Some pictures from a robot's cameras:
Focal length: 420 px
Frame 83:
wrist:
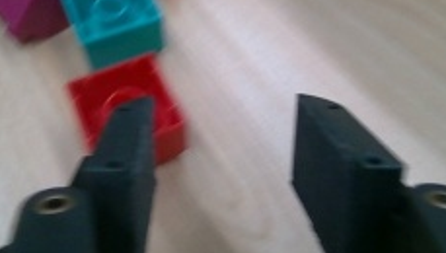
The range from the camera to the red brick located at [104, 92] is 5.8 inches.
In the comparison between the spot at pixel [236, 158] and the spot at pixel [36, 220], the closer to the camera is the spot at pixel [36, 220].
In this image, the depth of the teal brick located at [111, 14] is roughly 6.5 inches.
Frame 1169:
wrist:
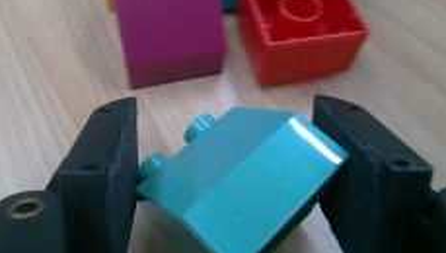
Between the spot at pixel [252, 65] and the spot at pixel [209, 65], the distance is 0.6 inches.
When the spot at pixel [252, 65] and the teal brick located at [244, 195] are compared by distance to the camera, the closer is the teal brick located at [244, 195].
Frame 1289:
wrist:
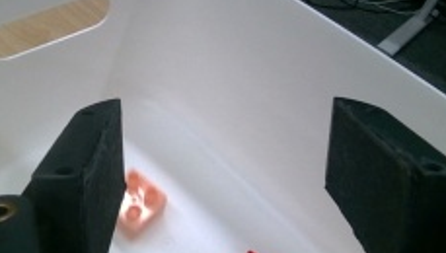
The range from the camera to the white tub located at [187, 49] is 11.8 inches.
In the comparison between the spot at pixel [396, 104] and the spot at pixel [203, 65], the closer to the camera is the spot at pixel [396, 104].
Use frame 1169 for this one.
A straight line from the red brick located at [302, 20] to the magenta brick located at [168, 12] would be 1.6 inches long.
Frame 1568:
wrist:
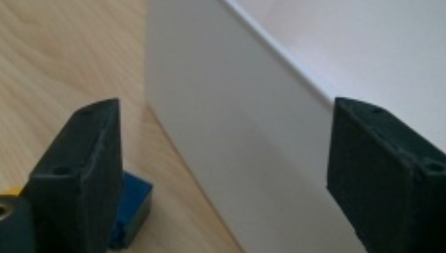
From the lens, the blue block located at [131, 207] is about 9.1 inches away.
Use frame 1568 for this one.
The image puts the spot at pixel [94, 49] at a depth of 13.9 inches.
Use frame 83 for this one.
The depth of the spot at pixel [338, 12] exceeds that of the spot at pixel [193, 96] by 1.0 inches.
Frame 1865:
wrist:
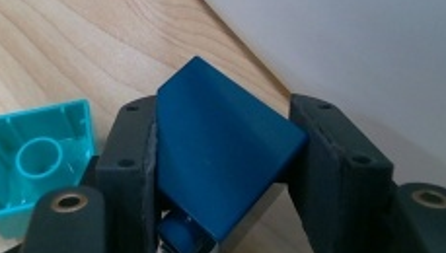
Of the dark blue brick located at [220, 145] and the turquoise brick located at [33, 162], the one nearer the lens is the dark blue brick.
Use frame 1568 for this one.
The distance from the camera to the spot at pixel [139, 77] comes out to 13.4 inches.
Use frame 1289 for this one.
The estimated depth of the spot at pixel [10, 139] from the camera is 10.7 inches.
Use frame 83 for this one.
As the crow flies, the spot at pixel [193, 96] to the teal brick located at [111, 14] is 1.8 inches.
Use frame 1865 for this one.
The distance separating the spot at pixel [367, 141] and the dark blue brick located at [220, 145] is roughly 1.1 inches.
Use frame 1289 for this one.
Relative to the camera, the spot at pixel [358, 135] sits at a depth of 3.5 inches.
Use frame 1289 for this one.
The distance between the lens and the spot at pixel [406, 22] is 71.0 inches.
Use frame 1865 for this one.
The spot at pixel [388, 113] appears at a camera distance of 4.3 inches.
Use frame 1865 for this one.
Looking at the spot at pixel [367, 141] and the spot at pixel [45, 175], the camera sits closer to the spot at pixel [367, 141].
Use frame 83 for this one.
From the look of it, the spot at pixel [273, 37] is 7.2 inches from the camera.
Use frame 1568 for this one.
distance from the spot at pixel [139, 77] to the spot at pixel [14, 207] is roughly 11.1 inches
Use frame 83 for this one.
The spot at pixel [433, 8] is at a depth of 7.7 inches.
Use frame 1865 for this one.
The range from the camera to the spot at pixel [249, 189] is 3.3 inches.
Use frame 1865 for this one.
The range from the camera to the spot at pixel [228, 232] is 3.2 inches.
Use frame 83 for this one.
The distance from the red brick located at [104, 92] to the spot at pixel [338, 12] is 4.3 inches.
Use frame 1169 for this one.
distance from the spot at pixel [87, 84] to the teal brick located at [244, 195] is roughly 3.3 inches
